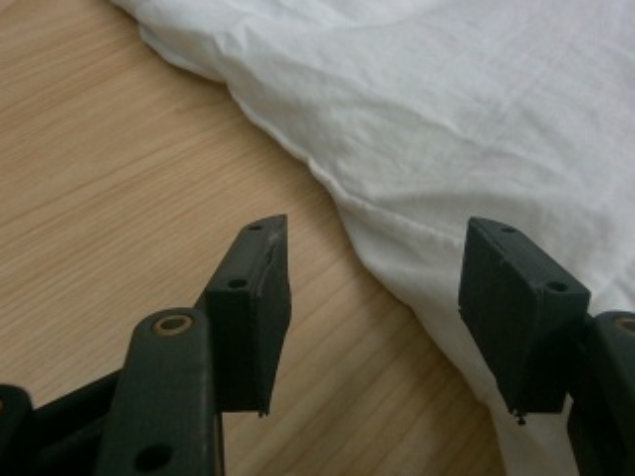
At which pixel can you see the garment, and how far away, in cm? Answer: (530, 119), 18 centimetres
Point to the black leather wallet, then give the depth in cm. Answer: I don't see any black leather wallet in this image.
